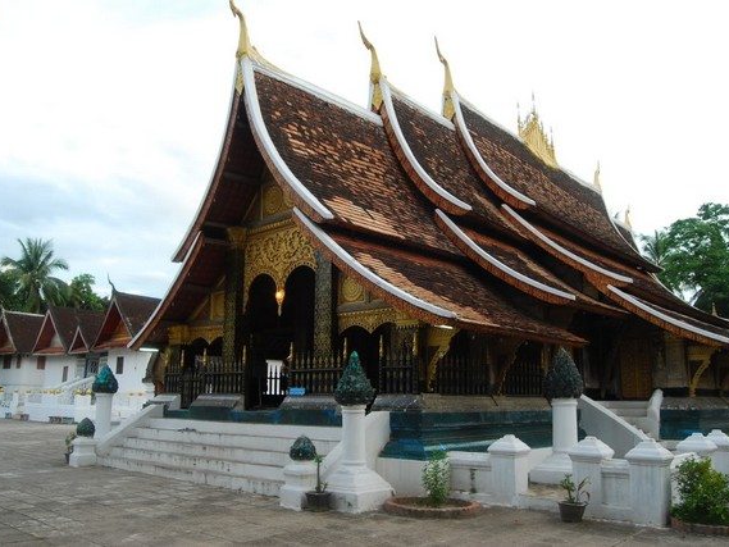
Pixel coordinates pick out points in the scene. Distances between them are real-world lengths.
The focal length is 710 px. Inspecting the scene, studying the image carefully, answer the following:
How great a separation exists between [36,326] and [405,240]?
34376 millimetres

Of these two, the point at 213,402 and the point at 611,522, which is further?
the point at 213,402

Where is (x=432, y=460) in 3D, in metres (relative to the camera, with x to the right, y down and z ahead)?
(0.73, 2.01, 7.66)

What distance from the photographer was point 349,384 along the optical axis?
7.61m

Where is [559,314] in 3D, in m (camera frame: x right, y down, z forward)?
(3.11, 0.65, 11.33)

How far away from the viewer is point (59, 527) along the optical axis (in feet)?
20.8

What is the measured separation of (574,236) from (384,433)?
8.12 metres

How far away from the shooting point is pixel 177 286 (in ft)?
39.9

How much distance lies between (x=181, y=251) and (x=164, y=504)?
545 cm

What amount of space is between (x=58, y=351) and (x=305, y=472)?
3090 cm

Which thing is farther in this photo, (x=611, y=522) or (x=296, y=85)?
(x=296, y=85)

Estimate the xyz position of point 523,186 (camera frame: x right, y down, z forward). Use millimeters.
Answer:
(3392, -1861, 15173)

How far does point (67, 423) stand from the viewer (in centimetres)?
2621

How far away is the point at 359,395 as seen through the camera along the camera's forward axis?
24.8ft

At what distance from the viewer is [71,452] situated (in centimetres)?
1155

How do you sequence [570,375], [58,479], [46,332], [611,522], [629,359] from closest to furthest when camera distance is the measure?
[611,522] → [570,375] → [58,479] → [629,359] → [46,332]

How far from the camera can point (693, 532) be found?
20.7ft

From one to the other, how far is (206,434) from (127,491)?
1962 millimetres

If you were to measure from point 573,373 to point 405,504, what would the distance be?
2458 millimetres

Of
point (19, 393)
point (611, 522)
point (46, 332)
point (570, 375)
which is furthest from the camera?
point (46, 332)

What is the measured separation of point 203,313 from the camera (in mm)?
12917

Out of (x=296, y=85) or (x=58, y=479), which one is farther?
(x=296, y=85)

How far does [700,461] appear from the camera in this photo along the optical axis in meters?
6.73
